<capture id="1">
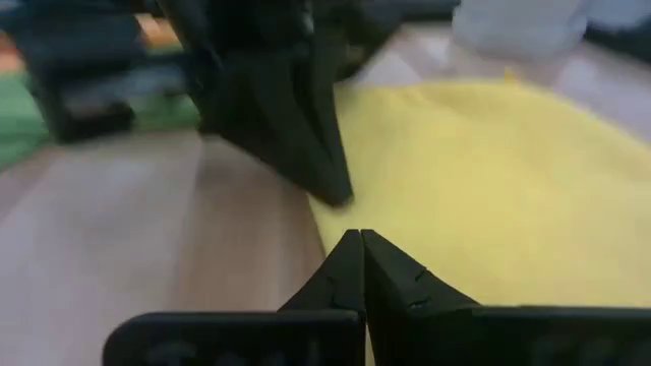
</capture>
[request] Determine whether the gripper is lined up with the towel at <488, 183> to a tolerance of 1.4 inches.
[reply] No
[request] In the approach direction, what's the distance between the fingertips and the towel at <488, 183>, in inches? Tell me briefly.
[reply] Close to 2.8 inches.
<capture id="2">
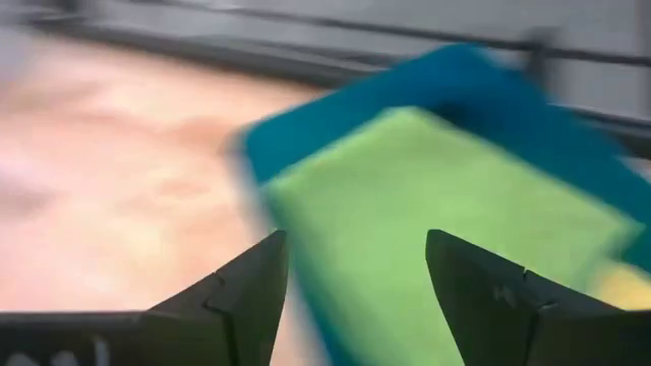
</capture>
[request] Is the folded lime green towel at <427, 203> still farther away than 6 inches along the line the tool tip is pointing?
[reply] No
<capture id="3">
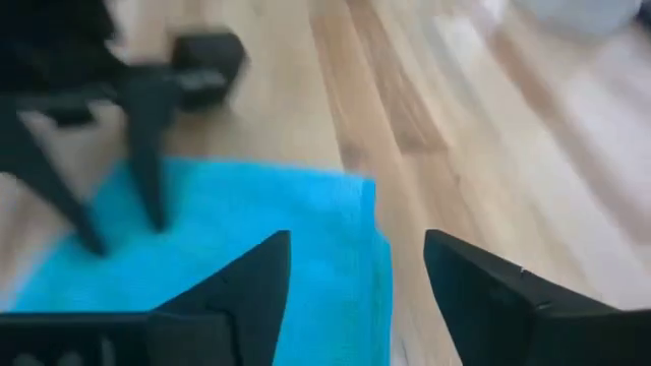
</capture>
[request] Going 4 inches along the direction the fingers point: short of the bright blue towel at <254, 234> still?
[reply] No
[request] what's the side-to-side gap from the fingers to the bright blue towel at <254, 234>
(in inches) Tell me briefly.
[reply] For the bright blue towel at <254, 234>: 2.0 inches left.
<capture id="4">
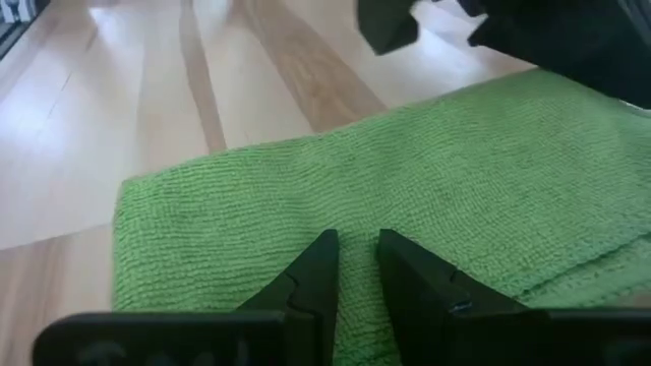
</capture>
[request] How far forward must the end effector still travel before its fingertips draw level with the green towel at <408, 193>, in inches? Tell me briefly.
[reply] Roughly 0.4 inches.
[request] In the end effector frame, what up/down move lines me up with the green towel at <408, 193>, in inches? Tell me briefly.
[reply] I'd say 0.5 inches up.
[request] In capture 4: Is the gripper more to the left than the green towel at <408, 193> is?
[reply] Yes
